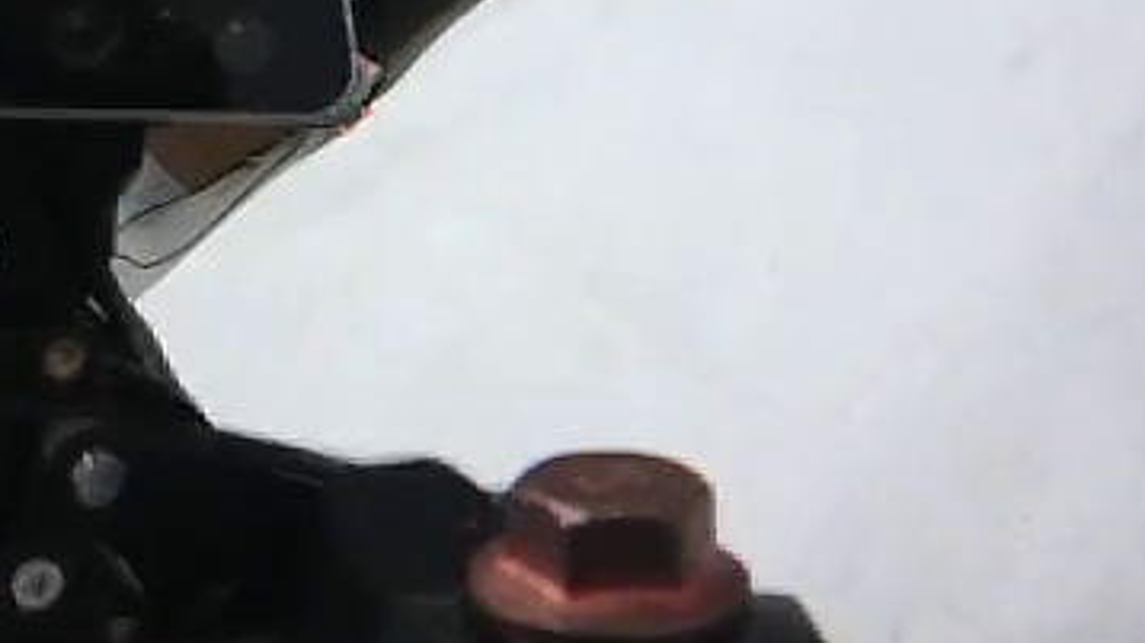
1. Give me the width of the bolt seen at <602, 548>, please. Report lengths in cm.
Approx. 1.6 cm
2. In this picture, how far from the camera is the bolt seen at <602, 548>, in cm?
Approx. 10.2 cm
